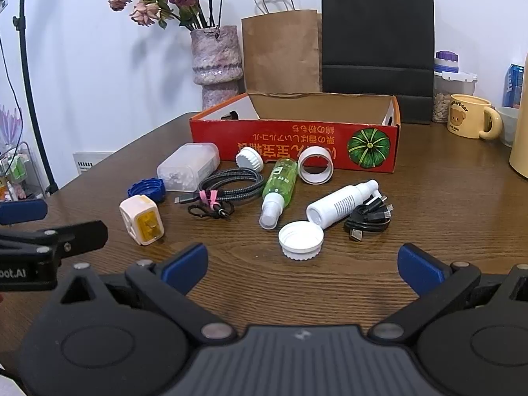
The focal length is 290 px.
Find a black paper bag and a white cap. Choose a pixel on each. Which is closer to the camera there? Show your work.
Black paper bag: at (378, 26), depth ≈ 55.9 cm
White cap: at (247, 157), depth ≈ 39.0 cm
Compare the depths: 39.0 < 55.9
Closer: white cap
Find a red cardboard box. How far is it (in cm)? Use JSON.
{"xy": [358, 128], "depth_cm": 38.0}
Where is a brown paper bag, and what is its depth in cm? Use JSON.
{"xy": [280, 42], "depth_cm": 66.1}
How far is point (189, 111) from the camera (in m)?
0.86
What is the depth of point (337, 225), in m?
0.30
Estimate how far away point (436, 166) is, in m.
0.42
